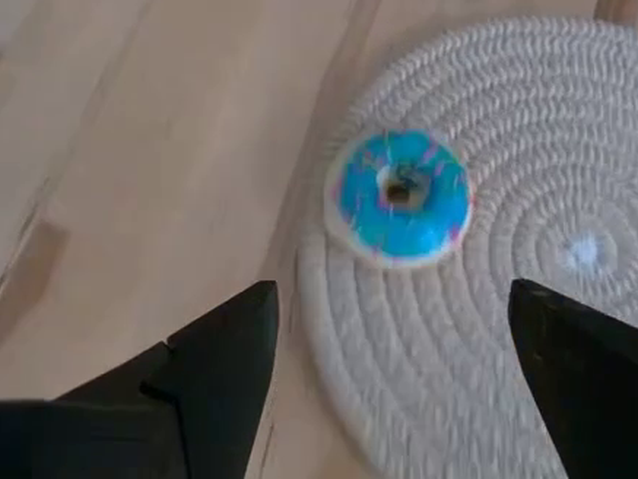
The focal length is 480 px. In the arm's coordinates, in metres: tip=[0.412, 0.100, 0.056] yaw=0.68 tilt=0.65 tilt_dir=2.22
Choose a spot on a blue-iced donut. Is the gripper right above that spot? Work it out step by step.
Blue-iced donut: pixel (397, 196)
Spot straight below the gripper: (384, 317)
Error right in the picture: about 0.003 m
Error up in the picture: about 0.036 m
Picture right, in the arm's axes = (cos(yaw), sin(yaw)) = (cos(0.68), sin(0.68)) = (0.778, 0.629)
Picture up, in the arm's axes = (-sin(yaw), cos(yaw)) = (-0.629, 0.778)
Move = error right * picture right + error up * picture up = 0.003 * (0.778, 0.629) + 0.036 * (-0.629, 0.778) = (-0.020, 0.030) m
Target = tip + move = (0.412, 0.100) + (-0.020, 0.030) = (0.392, 0.130) m
Length of the move = sqrt((-0.020)^2 + 0.030^2) = 0.036 m
Lined up (within 0.02 m)? 0.036 >= 0.02, so no
